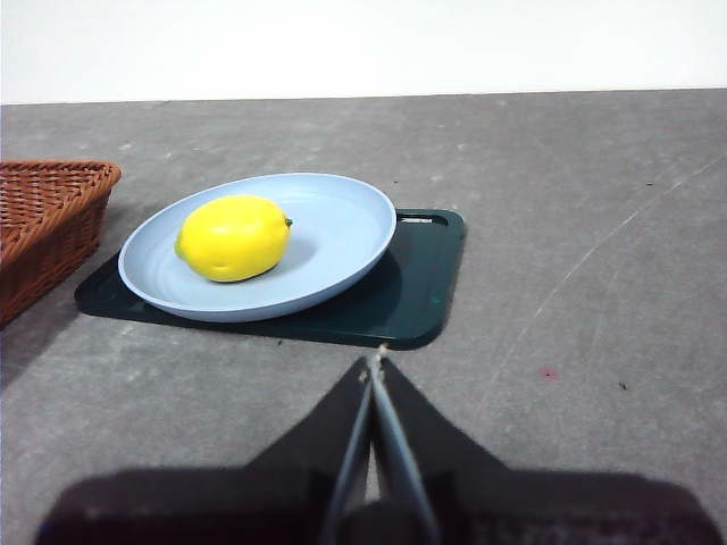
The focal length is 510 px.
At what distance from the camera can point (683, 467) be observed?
0.758 ft

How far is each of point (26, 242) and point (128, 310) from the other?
0.076m

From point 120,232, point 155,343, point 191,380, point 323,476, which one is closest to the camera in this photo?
point 323,476

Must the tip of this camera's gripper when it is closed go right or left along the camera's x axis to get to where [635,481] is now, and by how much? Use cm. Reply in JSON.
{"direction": "right", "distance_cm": 2.8}

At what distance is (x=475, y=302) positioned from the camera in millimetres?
340

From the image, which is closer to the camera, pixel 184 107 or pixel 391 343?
pixel 391 343

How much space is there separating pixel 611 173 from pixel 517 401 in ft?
0.991

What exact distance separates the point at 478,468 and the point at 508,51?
2.338 ft

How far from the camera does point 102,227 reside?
1.563ft

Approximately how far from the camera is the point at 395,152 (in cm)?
56.9

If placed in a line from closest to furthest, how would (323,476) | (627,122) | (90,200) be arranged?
(323,476), (90,200), (627,122)

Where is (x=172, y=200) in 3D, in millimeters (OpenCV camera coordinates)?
(-201, -71, 515)

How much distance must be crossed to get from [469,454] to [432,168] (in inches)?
18.28

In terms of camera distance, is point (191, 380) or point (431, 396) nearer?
point (431, 396)

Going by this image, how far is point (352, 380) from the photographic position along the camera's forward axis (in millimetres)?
112

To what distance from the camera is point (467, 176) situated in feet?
1.646

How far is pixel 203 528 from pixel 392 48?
750 mm

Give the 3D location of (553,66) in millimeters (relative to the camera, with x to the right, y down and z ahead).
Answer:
(243, -275, 689)

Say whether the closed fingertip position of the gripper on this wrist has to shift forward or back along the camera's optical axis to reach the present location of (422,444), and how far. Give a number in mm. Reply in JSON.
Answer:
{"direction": "back", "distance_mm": 37}

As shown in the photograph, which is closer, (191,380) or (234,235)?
(191,380)

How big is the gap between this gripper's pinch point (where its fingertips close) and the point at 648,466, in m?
0.175

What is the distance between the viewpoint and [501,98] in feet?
2.298

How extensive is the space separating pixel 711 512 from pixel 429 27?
2.129 ft

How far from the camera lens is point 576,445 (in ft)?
0.801

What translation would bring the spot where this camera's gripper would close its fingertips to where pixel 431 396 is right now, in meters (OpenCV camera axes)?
(0.031, 0.038, 0.153)

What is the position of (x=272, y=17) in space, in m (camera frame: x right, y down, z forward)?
(-0.143, -0.361, 0.732)

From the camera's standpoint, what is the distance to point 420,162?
539 mm
